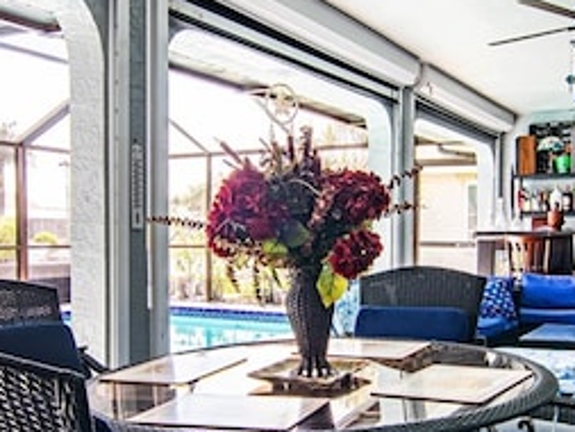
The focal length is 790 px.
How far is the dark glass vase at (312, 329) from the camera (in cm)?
220.7
